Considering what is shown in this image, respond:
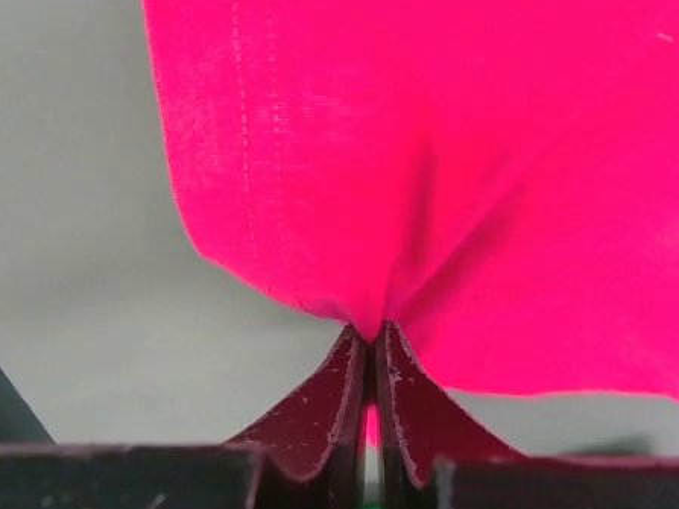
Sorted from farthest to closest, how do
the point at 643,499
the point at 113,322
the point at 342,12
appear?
the point at 113,322 → the point at 342,12 → the point at 643,499

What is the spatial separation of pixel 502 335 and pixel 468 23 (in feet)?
0.28

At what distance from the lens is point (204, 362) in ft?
0.56

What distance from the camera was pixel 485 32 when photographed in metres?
0.12

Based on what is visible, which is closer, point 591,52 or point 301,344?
point 591,52

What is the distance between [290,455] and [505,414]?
0.431 ft

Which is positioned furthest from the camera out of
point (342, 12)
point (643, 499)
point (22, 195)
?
point (22, 195)

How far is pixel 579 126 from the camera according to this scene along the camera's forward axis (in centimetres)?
13.0

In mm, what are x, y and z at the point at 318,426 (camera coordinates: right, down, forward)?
(-3, 24, 84)

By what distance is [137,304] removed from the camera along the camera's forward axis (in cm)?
15.9

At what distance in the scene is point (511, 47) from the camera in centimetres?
12.1

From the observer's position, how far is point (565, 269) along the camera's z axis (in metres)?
0.15

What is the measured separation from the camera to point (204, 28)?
0.394 feet

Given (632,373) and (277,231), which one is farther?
(632,373)

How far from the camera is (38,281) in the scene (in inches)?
6.09

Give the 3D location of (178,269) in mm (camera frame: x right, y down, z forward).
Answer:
(-40, 4, 153)

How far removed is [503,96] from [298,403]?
78mm

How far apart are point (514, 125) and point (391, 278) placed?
0.05 meters

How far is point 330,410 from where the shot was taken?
0.09 m

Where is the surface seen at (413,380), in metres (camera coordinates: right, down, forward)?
(0.013, 0.022, 0.103)

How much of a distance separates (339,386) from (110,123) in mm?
77

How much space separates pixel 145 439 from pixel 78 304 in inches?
2.12

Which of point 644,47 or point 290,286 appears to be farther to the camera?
point 290,286
